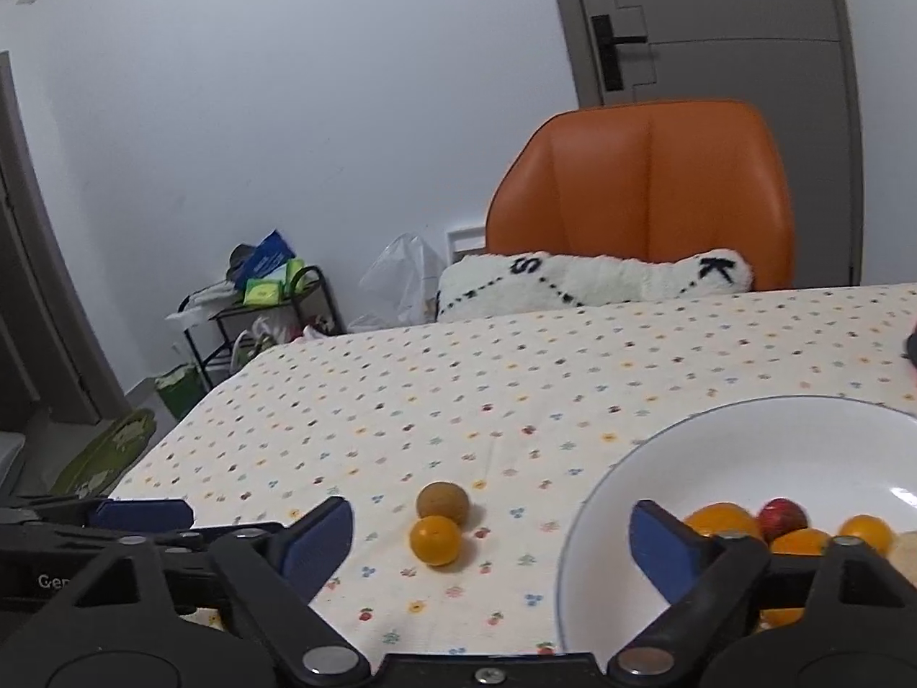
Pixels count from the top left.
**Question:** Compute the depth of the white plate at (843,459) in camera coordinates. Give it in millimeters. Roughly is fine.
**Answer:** 219mm

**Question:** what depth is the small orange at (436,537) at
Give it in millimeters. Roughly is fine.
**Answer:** 248mm

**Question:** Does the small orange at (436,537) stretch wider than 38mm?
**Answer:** no

